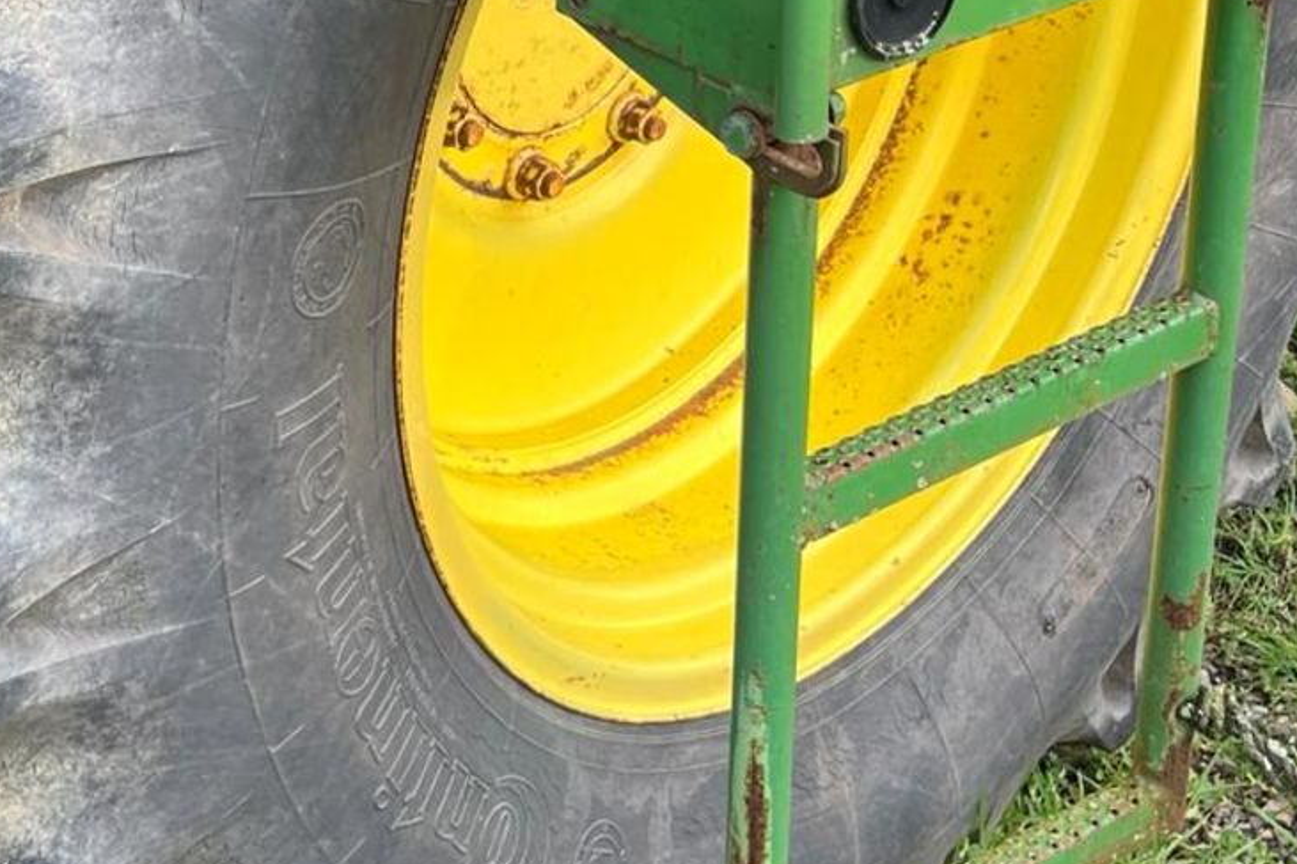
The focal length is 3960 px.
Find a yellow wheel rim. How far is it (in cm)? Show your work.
Pixel: (657, 313)
Edges: (412, 497), (1196, 48)
Size in pixels = √((1196 - 412)² + (497 - 48)²) = 903 px
True size ≈ 83.2 cm
Depth = focal length · true size / size in pixels = 3960 · 83.2 / 903 = 364.9 cm
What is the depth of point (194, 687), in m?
2.926
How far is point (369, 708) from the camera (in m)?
3.039
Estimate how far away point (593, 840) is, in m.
3.247
